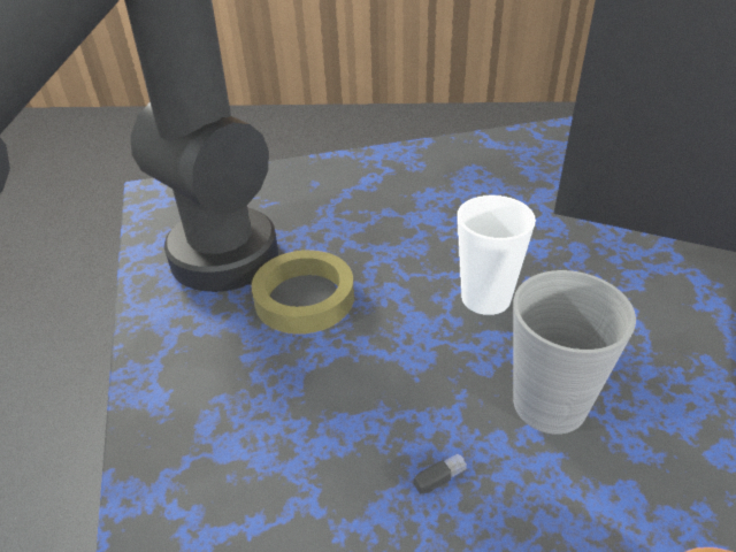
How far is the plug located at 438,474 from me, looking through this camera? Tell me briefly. Somewhere near 0.474 m.
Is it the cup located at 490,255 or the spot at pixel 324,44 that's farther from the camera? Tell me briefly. Probably the spot at pixel 324,44.
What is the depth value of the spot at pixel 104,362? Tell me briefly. Estimated at 1.708 m.
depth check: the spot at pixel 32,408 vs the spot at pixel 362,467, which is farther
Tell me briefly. Looks like the spot at pixel 32,408.
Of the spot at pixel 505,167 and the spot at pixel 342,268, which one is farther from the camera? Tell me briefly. The spot at pixel 505,167 lies farther out.
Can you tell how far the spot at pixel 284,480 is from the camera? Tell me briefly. It's 0.493 m away.
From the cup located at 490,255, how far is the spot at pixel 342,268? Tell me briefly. Looks like 0.164 m.
